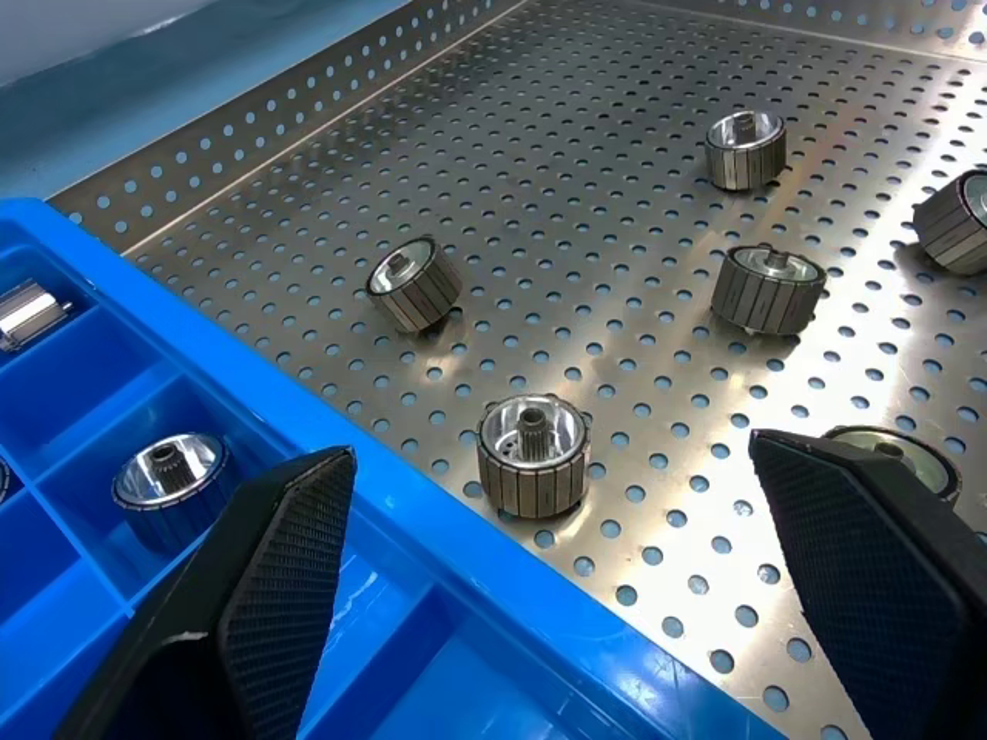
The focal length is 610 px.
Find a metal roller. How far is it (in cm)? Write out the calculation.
Location: (532, 438)
Opposite edges: (533, 395), (533, 517)
Size in pixels = 517 − 395 = 122 px
Physical size ≈ 4.3 cm
Distance = focal length × physical size ÷ size in pixels = 610 × 4.3 ÷ 122 = 21.5 cm
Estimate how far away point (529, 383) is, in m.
0.24
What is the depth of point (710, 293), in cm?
25.6
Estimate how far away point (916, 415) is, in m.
0.21
